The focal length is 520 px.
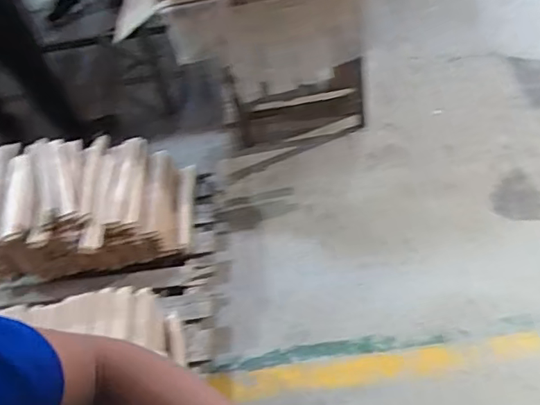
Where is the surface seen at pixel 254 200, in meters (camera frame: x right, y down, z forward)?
(-0.058, -0.009, 1.962)

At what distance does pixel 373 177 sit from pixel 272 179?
0.380 m

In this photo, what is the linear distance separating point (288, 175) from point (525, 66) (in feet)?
3.376

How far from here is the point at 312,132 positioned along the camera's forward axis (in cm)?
214.0

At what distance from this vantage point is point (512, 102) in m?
1.909

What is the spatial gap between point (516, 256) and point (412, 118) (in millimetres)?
692

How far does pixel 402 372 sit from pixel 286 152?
991mm

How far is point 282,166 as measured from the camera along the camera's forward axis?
198.3 centimetres

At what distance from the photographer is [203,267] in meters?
1.665

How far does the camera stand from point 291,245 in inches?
69.17

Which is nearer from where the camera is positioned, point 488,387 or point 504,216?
point 488,387

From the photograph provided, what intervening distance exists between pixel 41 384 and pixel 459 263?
1408mm

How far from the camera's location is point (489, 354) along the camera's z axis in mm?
1353

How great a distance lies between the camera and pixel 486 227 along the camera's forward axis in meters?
1.629

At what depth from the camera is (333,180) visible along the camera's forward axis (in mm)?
1923

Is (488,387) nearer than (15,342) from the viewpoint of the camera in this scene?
No

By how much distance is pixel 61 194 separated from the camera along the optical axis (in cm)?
170.3

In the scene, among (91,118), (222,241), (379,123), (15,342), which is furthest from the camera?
(91,118)

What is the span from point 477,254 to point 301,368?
0.637m

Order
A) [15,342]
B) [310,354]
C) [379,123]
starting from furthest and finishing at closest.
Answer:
[379,123] > [310,354] > [15,342]

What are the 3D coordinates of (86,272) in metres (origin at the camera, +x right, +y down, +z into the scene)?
(-0.606, 0.233, 1.723)

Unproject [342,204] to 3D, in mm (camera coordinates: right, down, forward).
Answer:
(260, 6, 1831)

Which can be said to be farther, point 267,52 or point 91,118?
point 91,118
